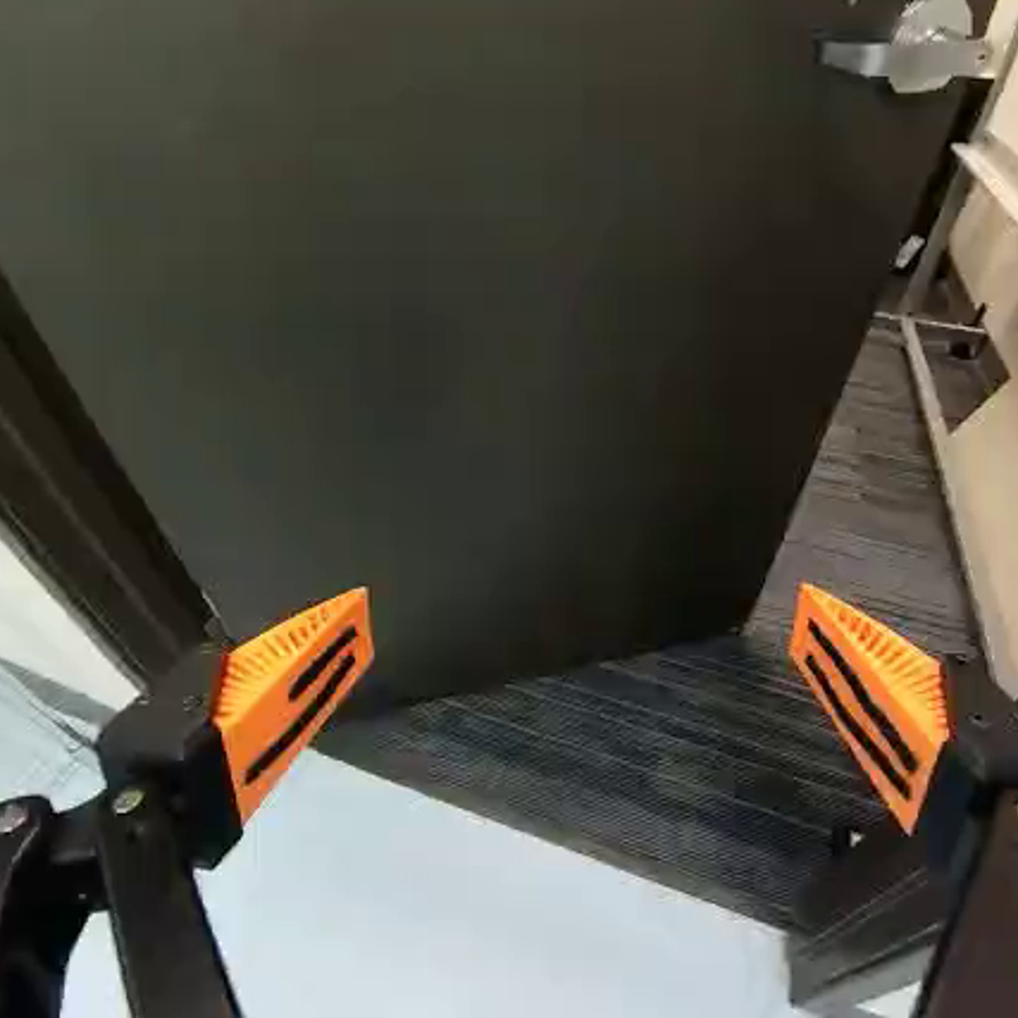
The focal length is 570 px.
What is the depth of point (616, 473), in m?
0.783
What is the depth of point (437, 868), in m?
0.874
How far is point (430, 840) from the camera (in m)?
0.903
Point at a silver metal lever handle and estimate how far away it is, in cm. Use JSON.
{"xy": [928, 51], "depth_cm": 47.2}
